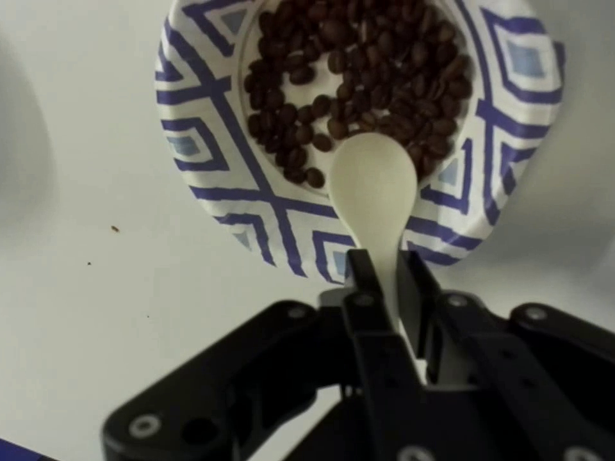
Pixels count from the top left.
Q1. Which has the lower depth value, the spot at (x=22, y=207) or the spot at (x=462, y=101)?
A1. The spot at (x=462, y=101).

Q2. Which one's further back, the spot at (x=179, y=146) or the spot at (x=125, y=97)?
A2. The spot at (x=125, y=97).

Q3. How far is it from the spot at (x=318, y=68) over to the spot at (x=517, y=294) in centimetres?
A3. 13.5 centimetres.

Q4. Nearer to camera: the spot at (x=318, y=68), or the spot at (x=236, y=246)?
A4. The spot at (x=318, y=68).

